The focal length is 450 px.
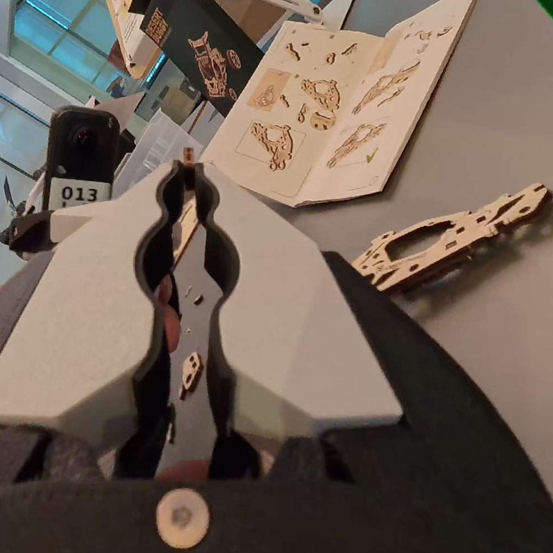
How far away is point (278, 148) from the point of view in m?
0.343

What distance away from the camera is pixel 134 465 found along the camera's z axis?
0.296 m

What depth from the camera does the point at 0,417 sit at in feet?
0.199

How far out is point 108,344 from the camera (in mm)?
72

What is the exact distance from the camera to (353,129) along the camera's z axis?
308mm

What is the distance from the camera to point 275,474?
2.46 inches

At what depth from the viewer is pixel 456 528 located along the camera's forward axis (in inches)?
2.45

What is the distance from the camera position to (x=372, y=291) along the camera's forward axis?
0.092 m
